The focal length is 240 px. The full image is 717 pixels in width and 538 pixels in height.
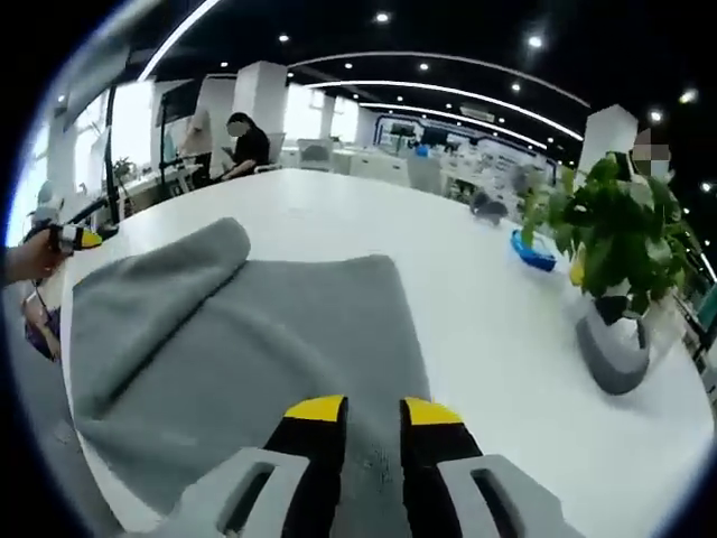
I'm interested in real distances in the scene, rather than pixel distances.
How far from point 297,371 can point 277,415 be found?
0.04m

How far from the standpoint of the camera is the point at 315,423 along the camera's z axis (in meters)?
0.08

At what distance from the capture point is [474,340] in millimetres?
243

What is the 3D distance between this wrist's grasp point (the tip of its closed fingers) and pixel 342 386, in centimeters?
5.8

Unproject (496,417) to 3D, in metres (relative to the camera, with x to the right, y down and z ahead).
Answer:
(0.114, 0.117, 0.163)

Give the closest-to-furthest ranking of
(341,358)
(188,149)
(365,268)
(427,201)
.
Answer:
(341,358) < (365,268) < (427,201) < (188,149)

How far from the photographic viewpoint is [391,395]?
172 millimetres

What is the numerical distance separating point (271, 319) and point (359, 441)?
0.459 feet

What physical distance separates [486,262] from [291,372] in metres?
0.40

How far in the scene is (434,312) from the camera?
27.4 cm

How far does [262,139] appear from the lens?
1.76 m

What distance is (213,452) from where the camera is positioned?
0.339 ft

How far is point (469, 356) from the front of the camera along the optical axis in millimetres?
222

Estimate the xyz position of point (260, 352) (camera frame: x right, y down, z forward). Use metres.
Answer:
(-0.092, 0.058, 0.184)

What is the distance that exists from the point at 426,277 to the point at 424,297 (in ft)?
0.17

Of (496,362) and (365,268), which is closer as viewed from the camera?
(496,362)

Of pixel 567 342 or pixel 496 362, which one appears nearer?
pixel 496 362

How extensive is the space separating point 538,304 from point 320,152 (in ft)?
8.75

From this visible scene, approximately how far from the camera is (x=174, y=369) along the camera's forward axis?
14.5cm

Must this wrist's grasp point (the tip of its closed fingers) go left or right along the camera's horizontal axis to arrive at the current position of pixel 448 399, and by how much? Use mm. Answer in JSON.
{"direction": "right", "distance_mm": 58}

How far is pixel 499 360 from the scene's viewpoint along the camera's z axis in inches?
8.66

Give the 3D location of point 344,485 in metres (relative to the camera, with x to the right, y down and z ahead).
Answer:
(-0.014, 0.123, 0.107)

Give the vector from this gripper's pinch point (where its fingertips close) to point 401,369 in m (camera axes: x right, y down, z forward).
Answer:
(0.018, 0.018, 0.068)

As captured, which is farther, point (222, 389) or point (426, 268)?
point (426, 268)

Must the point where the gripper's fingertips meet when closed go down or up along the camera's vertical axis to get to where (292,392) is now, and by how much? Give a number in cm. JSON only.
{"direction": "down", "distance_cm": 2.6}

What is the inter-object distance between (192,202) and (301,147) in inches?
90.61

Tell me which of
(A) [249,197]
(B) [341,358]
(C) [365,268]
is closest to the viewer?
(B) [341,358]
